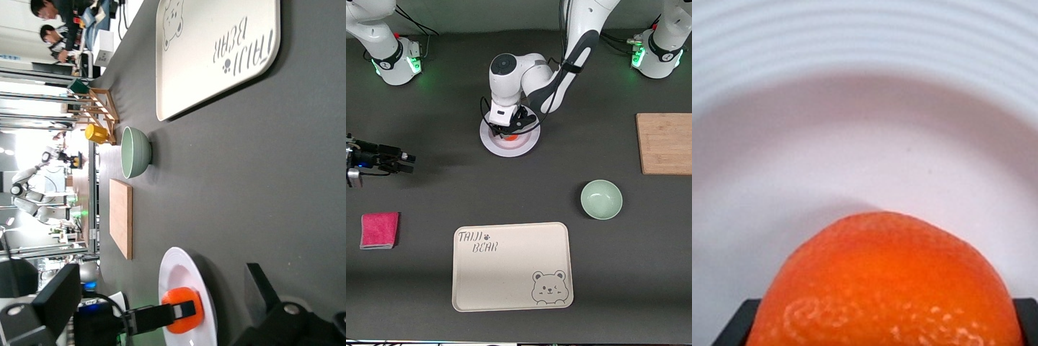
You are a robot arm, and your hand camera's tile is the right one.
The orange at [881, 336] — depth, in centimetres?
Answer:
Approximately 11.6 centimetres.
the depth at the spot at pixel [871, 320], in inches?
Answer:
Looks like 4.6 inches.
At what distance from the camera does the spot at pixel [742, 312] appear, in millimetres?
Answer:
The depth is 156 millimetres.
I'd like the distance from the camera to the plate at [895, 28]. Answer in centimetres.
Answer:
Looks like 13.6 centimetres.
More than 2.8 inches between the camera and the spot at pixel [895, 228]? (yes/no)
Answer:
Yes
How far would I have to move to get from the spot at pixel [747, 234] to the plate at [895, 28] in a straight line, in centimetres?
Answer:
Estimated: 7.3 centimetres.
